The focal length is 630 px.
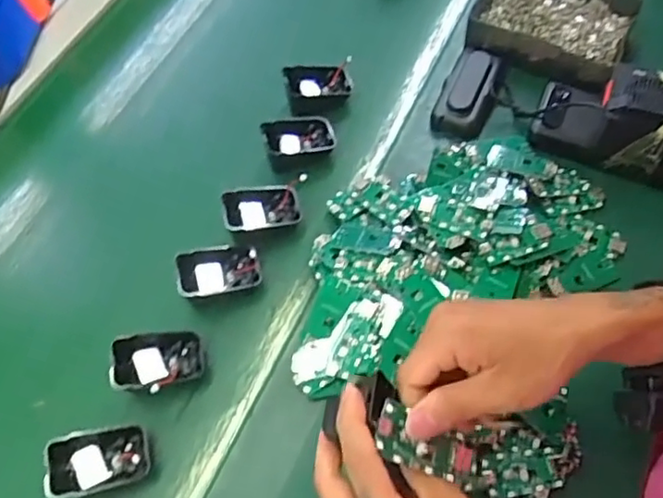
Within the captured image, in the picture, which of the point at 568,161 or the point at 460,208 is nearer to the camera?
the point at 460,208

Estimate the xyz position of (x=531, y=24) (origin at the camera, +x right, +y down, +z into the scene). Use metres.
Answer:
(0.222, -0.250, 0.687)

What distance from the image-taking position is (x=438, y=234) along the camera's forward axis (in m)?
0.54

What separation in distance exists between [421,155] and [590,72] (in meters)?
0.20

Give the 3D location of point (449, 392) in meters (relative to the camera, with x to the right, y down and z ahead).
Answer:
(0.067, 0.081, 0.351)

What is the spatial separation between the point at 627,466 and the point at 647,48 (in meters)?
0.45

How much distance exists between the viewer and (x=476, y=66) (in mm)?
640

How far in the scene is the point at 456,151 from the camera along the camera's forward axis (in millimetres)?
607

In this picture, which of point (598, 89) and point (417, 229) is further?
point (598, 89)

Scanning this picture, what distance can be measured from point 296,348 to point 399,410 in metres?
0.17

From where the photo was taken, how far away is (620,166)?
0.59m

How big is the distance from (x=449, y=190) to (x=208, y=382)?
0.893 ft

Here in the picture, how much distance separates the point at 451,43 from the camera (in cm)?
71.1

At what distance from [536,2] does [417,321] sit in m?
0.41

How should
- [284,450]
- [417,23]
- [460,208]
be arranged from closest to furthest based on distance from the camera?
1. [284,450]
2. [460,208]
3. [417,23]

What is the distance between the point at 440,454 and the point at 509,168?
0.32 meters

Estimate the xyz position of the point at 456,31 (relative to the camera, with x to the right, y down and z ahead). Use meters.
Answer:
(0.142, -0.247, 0.707)

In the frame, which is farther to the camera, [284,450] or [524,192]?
[524,192]

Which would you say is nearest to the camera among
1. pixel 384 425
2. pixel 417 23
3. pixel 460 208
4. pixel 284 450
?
pixel 384 425

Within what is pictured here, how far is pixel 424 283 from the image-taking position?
1.682 ft

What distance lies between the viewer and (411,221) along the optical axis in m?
0.56

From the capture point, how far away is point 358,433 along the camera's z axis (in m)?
0.35

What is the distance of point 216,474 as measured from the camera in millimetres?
485
